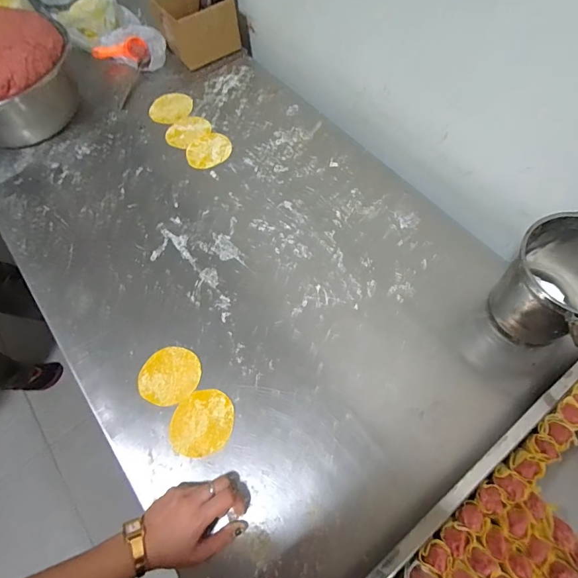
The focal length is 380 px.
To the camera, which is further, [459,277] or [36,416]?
[36,416]

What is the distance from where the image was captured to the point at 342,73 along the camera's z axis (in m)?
0.713

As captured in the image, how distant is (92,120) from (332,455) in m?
0.770

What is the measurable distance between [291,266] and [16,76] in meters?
0.539

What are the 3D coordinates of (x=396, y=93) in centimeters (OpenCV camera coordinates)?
(18.1, -32.7, 64.7)

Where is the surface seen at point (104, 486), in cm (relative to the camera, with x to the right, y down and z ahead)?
(-62.6, 67.0, 129.8)

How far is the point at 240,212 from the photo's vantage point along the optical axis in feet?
2.164

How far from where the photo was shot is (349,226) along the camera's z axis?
630 mm

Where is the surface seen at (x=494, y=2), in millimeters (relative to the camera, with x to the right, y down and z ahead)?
(294, -409, 552)

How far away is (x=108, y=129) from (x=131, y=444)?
0.597 meters

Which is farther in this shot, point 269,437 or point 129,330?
point 129,330

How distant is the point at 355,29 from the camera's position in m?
0.690

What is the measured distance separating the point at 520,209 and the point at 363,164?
0.264 m

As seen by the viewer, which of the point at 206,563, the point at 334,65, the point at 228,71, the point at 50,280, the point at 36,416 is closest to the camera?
the point at 206,563

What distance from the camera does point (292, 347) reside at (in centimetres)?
54.5

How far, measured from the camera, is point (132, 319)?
58.4 centimetres

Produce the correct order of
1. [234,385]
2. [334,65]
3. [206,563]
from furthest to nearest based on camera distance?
[334,65] > [234,385] > [206,563]

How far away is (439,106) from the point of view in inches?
23.61

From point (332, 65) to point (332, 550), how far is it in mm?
776

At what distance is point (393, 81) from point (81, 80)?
0.694 meters

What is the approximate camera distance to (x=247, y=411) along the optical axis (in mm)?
507

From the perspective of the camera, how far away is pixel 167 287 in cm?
60.3

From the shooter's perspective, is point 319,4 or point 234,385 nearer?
point 234,385
